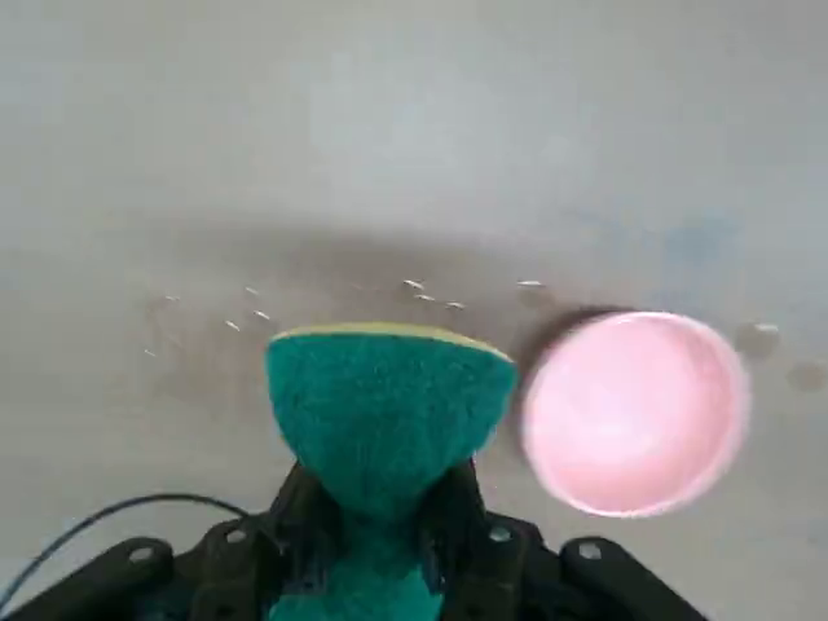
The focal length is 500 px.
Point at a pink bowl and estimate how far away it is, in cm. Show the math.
Location: (637, 401)
Edges: (523, 414), (747, 414)
Apparent span = 747 - 523 = 224 px
Actual span ≈ 13.9 cm
Depth = focal length * actual span / apparent span = 500 * 13.9 / 224 = 31.0 cm
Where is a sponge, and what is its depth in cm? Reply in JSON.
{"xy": [383, 404], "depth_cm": 12.0}
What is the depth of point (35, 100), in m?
0.304
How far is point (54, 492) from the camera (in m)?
0.366
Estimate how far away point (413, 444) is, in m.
0.121
